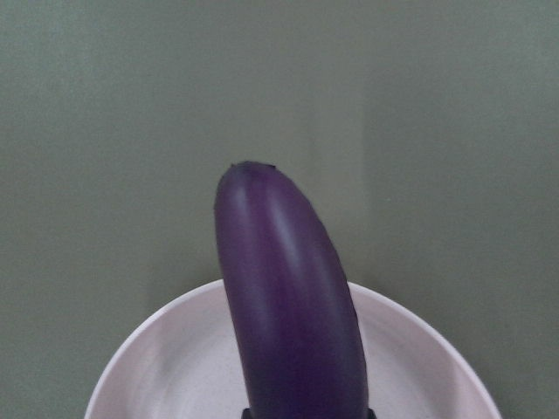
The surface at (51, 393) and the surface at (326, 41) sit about 24 centimeters from each other.
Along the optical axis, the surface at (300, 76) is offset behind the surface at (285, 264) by 10 centimeters.
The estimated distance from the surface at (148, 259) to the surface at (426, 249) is 15 centimeters.
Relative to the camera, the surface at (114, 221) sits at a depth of 22 centimeters.
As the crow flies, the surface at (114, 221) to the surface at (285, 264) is 14 centimeters.
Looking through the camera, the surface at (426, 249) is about 20 centimeters away.
